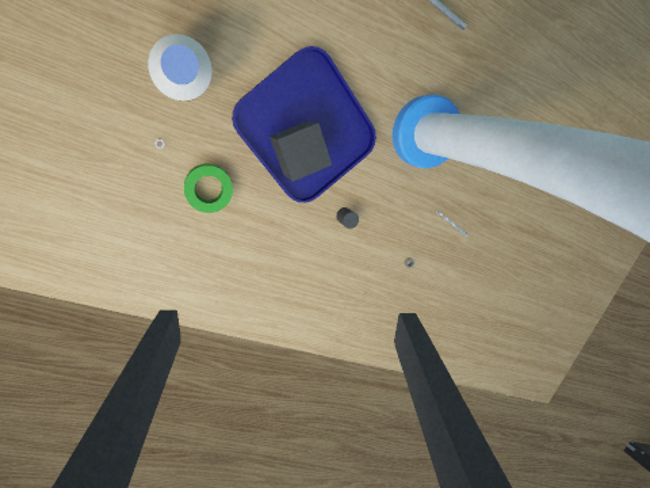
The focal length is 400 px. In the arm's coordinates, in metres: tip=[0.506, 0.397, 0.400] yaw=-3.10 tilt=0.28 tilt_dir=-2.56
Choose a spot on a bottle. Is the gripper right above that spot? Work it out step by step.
Bottle: pixel (179, 67)
Spot straight below the gripper: (227, 187)
Gap right in the image: about -0.042 m
Gap up in the image: about 0.119 m
Image right, in the arm's axes = (cos(yaw), sin(yaw)) = (cos(-3.10), sin(-3.10)) = (-0.999, -0.042)
Image up, in the arm's axes = (-sin(yaw), cos(yaw)) = (0.042, -0.999)
Move = gap right * image right + gap up * image up = -0.042 * (-0.999, -0.042) + 0.119 * (0.042, -0.999) = (0.047, -0.117) m
New position = tip + move = (0.506, 0.397) + (0.047, -0.117) = (0.553, 0.280) m
Length of the move = sqrt(0.047^2 + (-0.117)^2) = 0.126 m
Lined up (within 0.02 m)? 0.126 >= 0.02, so no
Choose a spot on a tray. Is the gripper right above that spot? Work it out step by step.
Tray: pixel (301, 102)
Spot straight below the gripper: (227, 187)
Gap right in the image: about 0.091 m
Gap up in the image: about 0.095 m
Image right, in the arm's axes = (cos(yaw), sin(yaw)) = (cos(-3.10), sin(-3.10)) = (-0.999, -0.042)
Image up, in the arm's axes = (-sin(yaw), cos(yaw)) = (0.042, -0.999)
Move = gap right * image right + gap up * image up = 0.091 * (-0.999, -0.042) + 0.095 * (0.042, -0.999) = (-0.087, -0.099) m
New position = tip + move = (0.506, 0.397) + (-0.087, -0.099) = (0.419, 0.298) m
Length of the move = sqrt((-0.087)^2 + (-0.099)^2) = 0.132 m
Lined up (within 0.02 m)? 0.132 >= 0.02, so no
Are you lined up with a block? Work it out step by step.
Block: pixel (301, 149)
Spot straight below the gripper: (227, 187)
Gap right in the image: about 0.079 m
Gap up in the image: about 0.046 m
Image right, in the arm's axes = (cos(yaw), sin(yaw)) = (cos(-3.10), sin(-3.10)) = (-0.999, -0.042)
Image up, in the arm's axes = (-sin(yaw), cos(yaw)) = (0.042, -0.999)
Move = gap right * image right + gap up * image up = 0.079 * (-0.999, -0.042) + 0.046 * (0.042, -0.999) = (-0.077, -0.049) m
New position = tip + move = (0.506, 0.397) + (-0.077, -0.049) = (0.429, 0.348) m
Length of the move = sqrt((-0.077)^2 + (-0.049)^2) = 0.091 m
Lined up (within 0.02 m)? 0.091 >= 0.02, so no
